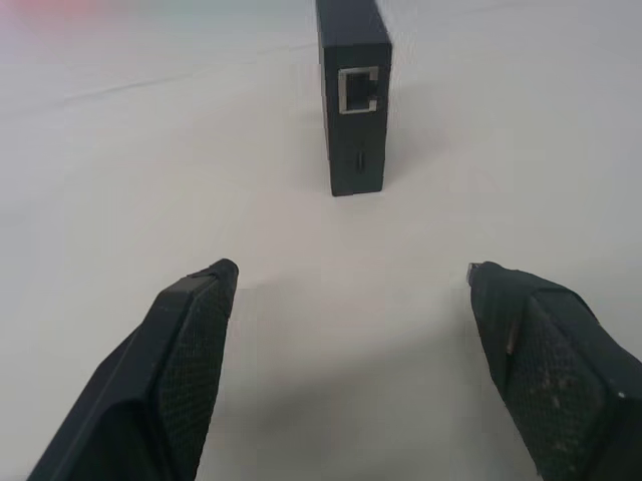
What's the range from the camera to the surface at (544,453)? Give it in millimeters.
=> ~66 mm
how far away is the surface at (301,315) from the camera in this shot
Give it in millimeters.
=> ~115 mm
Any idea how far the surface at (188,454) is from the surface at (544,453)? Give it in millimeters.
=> ~60 mm
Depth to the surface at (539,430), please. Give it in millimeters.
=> ~68 mm
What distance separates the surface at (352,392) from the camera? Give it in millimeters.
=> ~98 mm
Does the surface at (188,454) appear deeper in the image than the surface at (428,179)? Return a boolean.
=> False
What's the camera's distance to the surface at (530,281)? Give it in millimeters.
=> ~79 mm
